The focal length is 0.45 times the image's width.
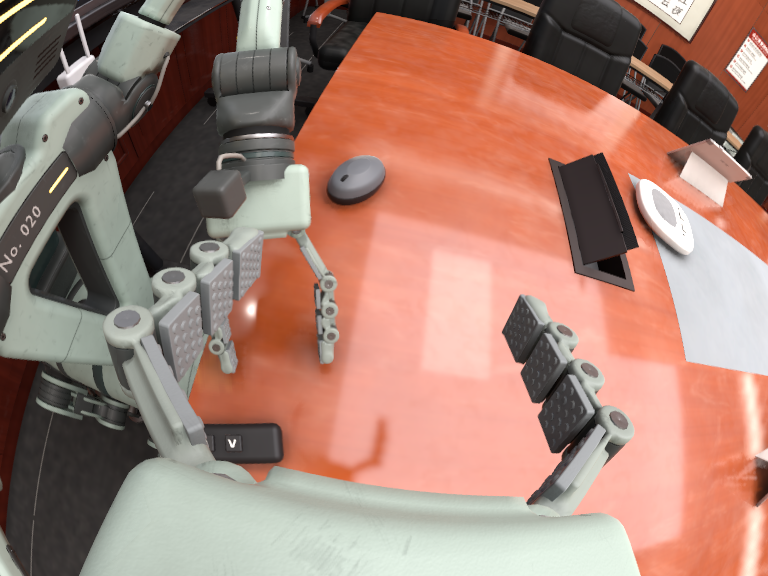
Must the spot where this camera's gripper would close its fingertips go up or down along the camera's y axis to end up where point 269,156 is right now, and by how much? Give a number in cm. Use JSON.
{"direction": "up", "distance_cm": 9.6}

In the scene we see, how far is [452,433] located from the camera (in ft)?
1.048

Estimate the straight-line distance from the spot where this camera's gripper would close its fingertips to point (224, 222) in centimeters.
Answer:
16.1

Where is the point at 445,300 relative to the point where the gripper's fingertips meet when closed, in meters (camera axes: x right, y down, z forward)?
(0.068, 0.016, 0.241)

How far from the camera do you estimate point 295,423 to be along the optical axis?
0.984 ft

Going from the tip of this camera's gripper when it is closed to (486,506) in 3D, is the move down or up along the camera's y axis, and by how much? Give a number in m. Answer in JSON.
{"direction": "down", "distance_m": 0.037}

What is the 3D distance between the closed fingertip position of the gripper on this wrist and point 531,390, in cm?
7.4

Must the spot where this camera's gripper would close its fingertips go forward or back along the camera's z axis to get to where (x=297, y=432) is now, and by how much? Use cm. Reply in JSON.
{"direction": "forward", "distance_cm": 14.6}

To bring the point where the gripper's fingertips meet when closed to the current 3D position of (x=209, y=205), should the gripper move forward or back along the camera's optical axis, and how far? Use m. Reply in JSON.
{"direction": "forward", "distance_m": 0.032}

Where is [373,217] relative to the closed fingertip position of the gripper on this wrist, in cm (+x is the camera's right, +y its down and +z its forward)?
(-1.6, -8.8, 28.1)

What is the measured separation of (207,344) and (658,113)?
6.863 feet

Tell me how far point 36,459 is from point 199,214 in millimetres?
1218

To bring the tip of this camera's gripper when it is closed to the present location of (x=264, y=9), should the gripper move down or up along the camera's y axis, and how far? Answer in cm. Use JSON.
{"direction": "up", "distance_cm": 23.1}

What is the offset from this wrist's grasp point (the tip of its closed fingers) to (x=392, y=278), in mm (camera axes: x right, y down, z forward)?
(7, -9, 243)

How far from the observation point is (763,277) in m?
0.655

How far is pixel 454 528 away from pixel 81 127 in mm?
439

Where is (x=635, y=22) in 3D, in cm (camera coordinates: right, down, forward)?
(113.3, -119.6, 91.8)

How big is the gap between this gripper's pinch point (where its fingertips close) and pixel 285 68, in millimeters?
198

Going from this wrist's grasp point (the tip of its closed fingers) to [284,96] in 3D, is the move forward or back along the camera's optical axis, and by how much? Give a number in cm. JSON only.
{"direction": "forward", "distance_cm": 8.1}

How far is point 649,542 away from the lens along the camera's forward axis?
0.270 m
